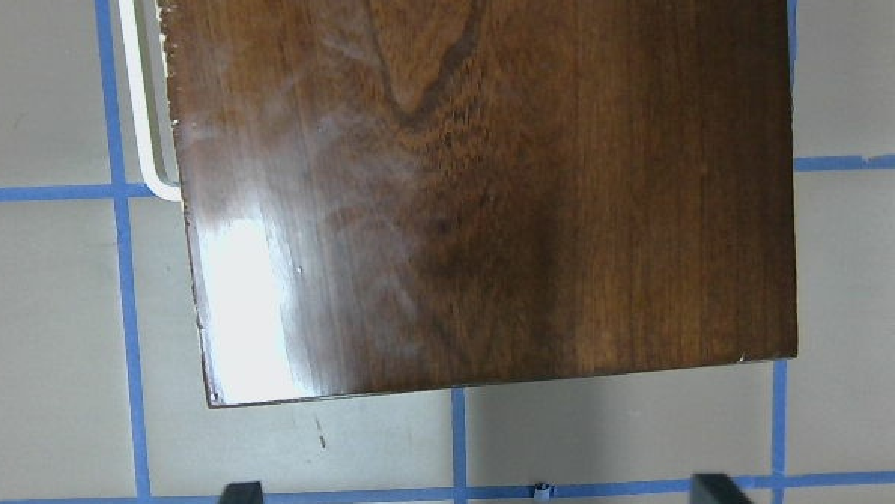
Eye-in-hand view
(1) What horizontal-and-vertical displacement aligns the gripper with the white handle at pixel (136, 59) (cm)? Format: JSON Positive means left and up.
Solution: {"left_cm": 15.3, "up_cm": 12.6}
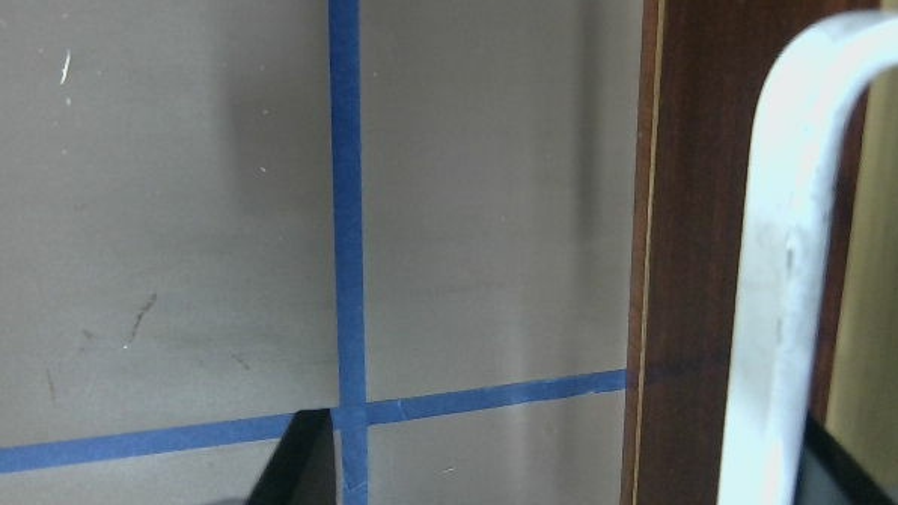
(2) What horizontal-and-vertical displacement aligns the gripper with the handle at pixel (784, 260) (cm)? Format: JSON Positive means left and up.
Solution: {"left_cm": -4.4, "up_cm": 4.3}
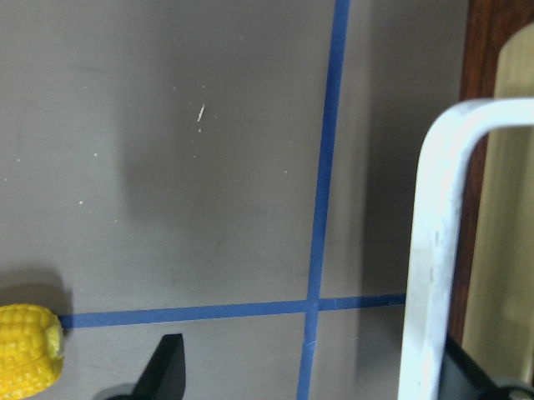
(3) What horizontal-and-vertical displacement aligns the gripper with the white handle at pixel (435, 250) (cm)? Format: JSON Use signs: + is left and up.
Solution: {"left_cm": -4.7, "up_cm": 4.2}
